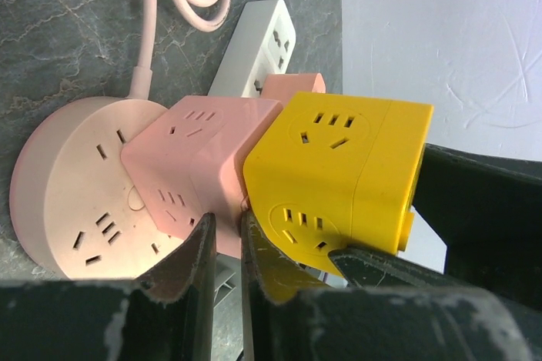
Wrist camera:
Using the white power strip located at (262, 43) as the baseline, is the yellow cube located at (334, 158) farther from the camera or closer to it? Closer.
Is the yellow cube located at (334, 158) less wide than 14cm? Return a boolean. True
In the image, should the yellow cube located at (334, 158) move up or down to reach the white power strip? Up.
